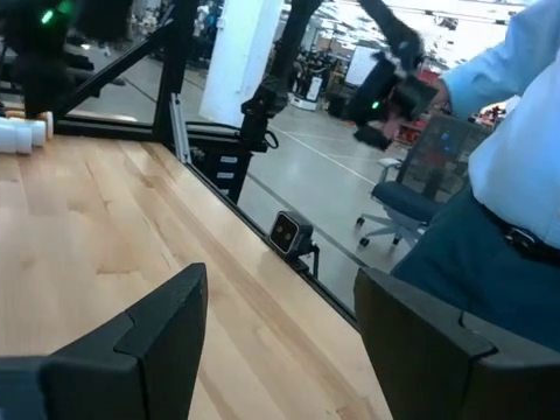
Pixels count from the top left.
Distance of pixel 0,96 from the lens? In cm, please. 59.2
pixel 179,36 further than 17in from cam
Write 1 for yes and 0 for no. 1
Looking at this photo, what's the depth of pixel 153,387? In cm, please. 6.1
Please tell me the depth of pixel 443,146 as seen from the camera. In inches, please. 74.6
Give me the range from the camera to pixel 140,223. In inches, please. 18.2
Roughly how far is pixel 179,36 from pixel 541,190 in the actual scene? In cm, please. 64.9
